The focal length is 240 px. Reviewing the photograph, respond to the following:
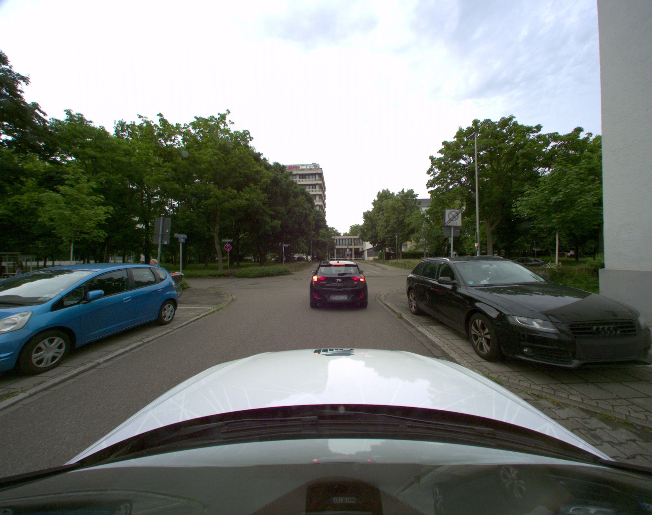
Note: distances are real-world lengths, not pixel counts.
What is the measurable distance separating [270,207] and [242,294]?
17020 millimetres

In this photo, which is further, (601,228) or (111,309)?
(601,228)

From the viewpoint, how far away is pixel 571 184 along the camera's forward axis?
1122 centimetres

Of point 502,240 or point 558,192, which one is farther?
point 502,240

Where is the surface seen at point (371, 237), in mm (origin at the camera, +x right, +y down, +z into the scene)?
(7606, -3410, 45623)

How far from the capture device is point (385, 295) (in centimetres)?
984

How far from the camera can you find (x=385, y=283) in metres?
14.4

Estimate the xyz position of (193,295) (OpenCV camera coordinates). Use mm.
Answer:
(-6007, 1714, 10647)

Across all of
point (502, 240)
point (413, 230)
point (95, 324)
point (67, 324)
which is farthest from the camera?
point (413, 230)

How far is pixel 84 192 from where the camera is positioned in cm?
1326

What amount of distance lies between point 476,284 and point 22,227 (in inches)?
1772

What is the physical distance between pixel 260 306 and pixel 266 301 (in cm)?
88

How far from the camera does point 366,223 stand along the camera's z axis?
4579 centimetres

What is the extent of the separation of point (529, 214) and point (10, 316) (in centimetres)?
1918

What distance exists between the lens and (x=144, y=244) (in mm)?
29975

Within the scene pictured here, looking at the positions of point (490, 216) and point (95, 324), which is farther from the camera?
point (490, 216)

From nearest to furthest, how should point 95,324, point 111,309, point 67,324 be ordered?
point 67,324 < point 95,324 < point 111,309

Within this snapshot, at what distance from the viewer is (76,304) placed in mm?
4075

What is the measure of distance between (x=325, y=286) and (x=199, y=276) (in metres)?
18.3

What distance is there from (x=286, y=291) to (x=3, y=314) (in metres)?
8.75

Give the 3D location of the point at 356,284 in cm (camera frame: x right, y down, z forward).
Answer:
(75, 81, 709)

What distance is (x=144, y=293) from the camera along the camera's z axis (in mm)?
5353

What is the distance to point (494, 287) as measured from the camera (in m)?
3.71
